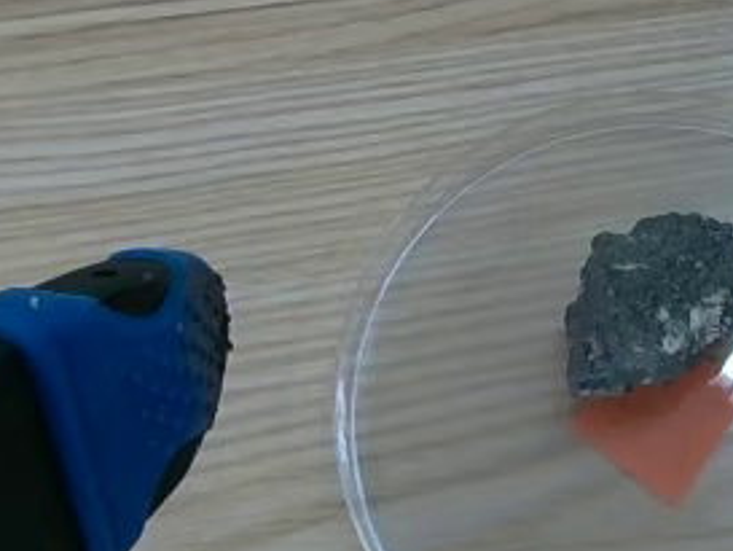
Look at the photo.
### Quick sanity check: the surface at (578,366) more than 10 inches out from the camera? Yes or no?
No

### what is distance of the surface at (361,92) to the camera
~0.184 metres

